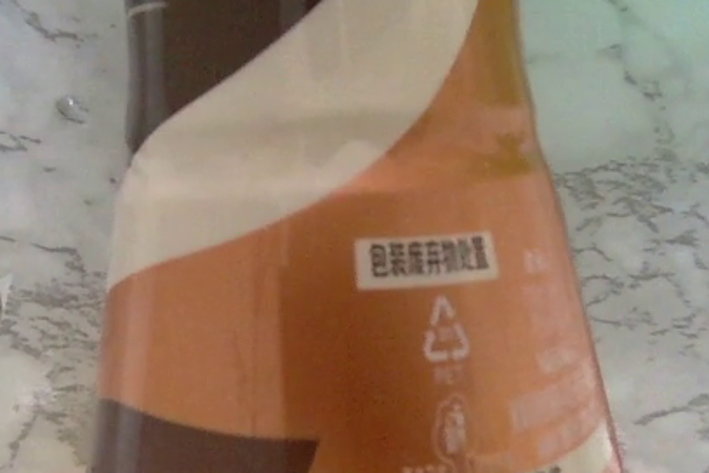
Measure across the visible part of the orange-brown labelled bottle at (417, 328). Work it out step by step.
True size ≈ 4.7 cm
Opposite edges: (105, 328), (588, 328)
Size in pixels = 588 - 105 = 483 px
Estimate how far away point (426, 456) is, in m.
0.056
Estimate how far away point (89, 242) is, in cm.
9.6
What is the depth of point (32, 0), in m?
0.087
